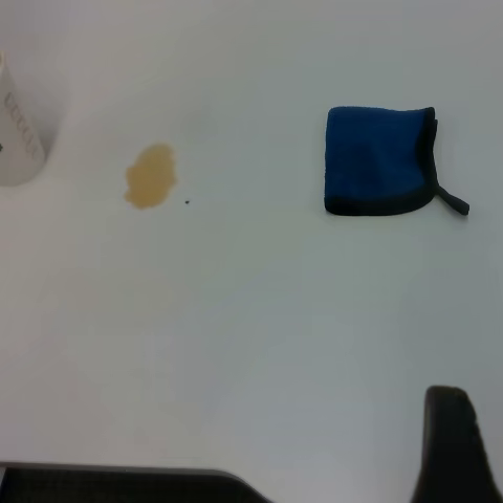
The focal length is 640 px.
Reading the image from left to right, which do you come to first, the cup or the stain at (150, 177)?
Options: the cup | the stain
the cup

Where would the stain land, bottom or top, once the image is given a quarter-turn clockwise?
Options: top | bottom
top

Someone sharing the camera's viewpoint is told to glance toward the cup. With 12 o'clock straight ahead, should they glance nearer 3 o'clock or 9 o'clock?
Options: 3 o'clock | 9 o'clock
9 o'clock

